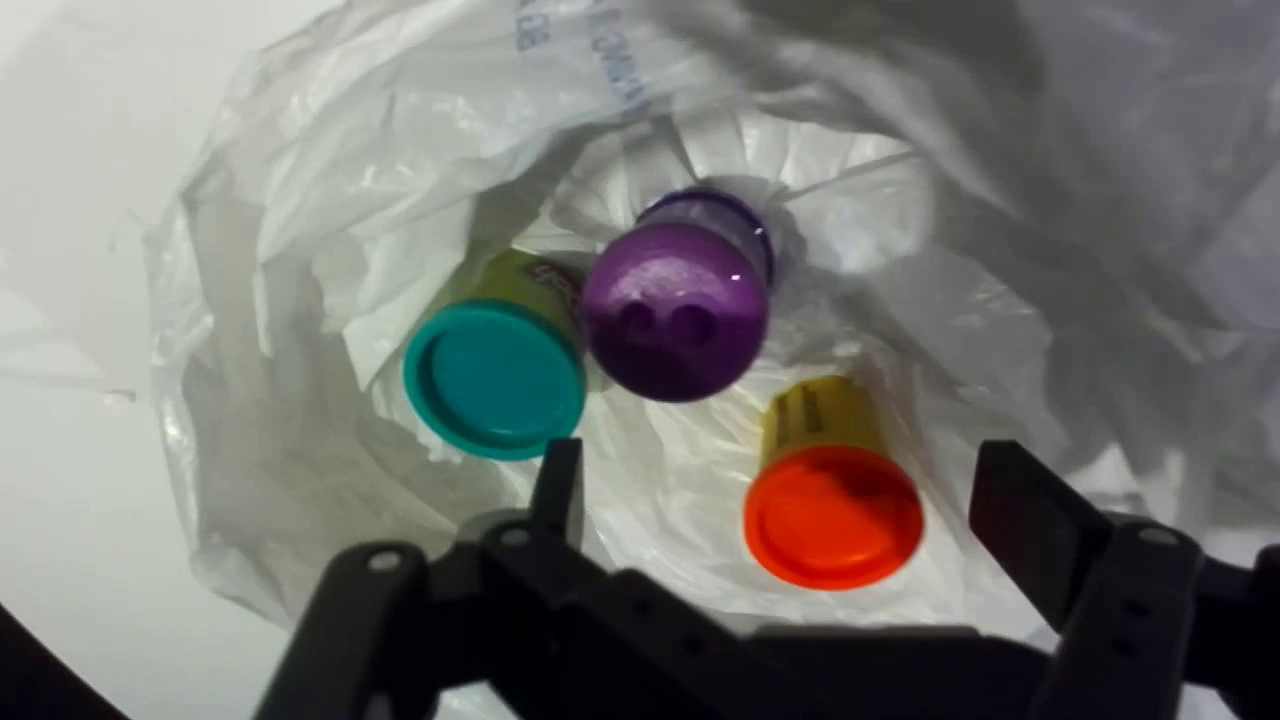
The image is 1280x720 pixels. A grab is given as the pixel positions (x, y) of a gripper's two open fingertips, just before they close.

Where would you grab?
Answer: [[715, 467], [952, 462]]

